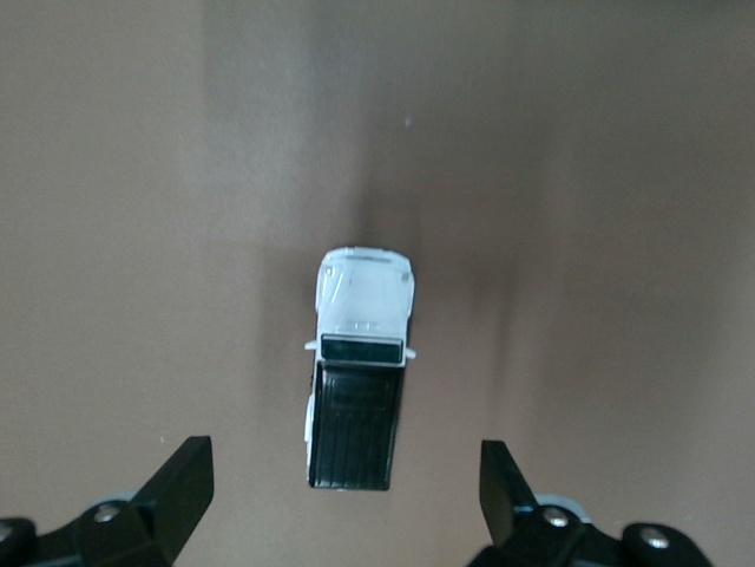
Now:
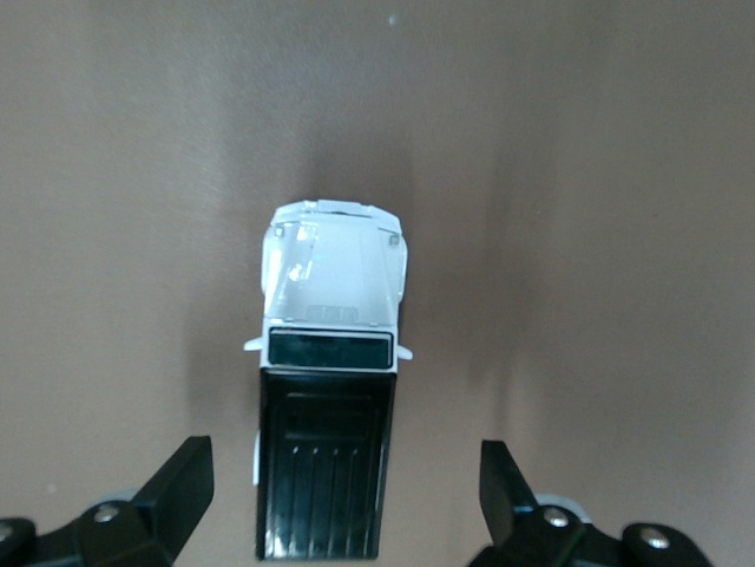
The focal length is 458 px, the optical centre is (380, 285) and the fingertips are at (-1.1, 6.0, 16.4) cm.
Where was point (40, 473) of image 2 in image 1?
[153, 429]
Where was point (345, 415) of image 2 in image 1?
[374, 393]
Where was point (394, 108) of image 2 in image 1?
[408, 180]
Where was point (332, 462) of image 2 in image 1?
[360, 424]
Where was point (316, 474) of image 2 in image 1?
[350, 432]
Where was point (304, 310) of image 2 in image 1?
[344, 323]
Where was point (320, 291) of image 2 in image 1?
[354, 311]
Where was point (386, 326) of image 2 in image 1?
[398, 335]
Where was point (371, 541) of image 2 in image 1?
[384, 478]
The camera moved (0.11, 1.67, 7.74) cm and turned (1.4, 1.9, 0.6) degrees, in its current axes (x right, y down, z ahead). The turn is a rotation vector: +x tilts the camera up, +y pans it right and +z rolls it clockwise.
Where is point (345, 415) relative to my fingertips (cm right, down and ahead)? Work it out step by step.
In image 1: (374, 393)
Lens distortion: small
Without the rotation = (374, 393) rotated by (-1.4, -1.9, -0.6) degrees = (360, 405)
Shift in x = 360 - 345 = 15 px
Pixels from centre = 360 - 380 = -20 px
Depth = (focal length * move right - pixels from centre * move ahead) / shift = (458 * 0.11 - (-20) * 7.74) / 15 = (50.38 - (-154.8)) / 15 = 205.18 / 15 = 13.7 cm
Right of the camera = (x - centre x) * depth / focal length = (345 - 380) * 13.7 / 458 = -1.0 cm
Down from the camera = (y - centre y) * depth / focal length = (415 - 285) * 13.7 / 458 = 3.9 cm
Offset = (right, down, depth) - fingertips = (-1.0, 3.9, 13.7) - (-1.1, 6.0, 16.4) = (0.1, -2.1, -2.7) cm
Is that point where the fingertips would close? no
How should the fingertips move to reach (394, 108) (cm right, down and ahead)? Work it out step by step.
In image 1: (408, 180)
Lens distortion: small
Without the rotation = (408, 180) rotated by (-1.4, -1.9, -0.6) degrees = (392, 192)
Shift in y = 192 - 108 = 84 px
Pixels from centre = 192 - 285 = -93 px
Depth = (focal length * move down - pixels from centre * move ahead) / shift = (458 * 1.67 - (-93) * 7.74) / 84 = (764.86 - (-719.82)) / 84 = 1484.68 / 84 = 17.7 cm
Right of the camera = (x - centre x) * depth / focal length = (394 - 380) * 17.7 / 458 = 0.5 cm
Down from the camera = (y - centre y) * depth / focal length = (108 - 285) * 17.7 / 458 = -6.8 cm
Offset = (right, down, depth) - fingertips = (0.5, -6.8, 17.7) - (-1.1, 6.0, 16.4) = (1.6, -12.8, 1.3) cm
Is that point where the fingertips would close? no
